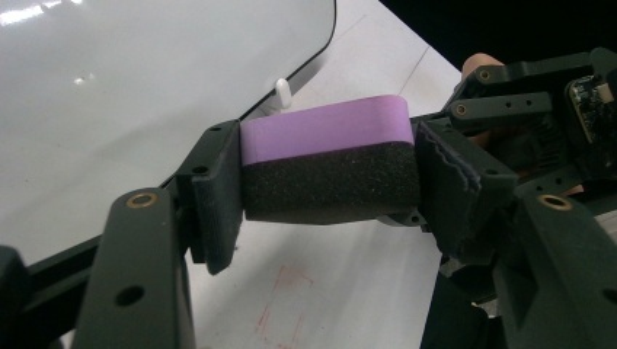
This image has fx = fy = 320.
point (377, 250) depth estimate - 0.25 metres
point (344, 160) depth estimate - 0.09 metres
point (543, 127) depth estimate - 0.15 metres
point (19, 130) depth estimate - 0.15 metres
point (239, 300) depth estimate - 0.18 metres
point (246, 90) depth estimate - 0.21 metres
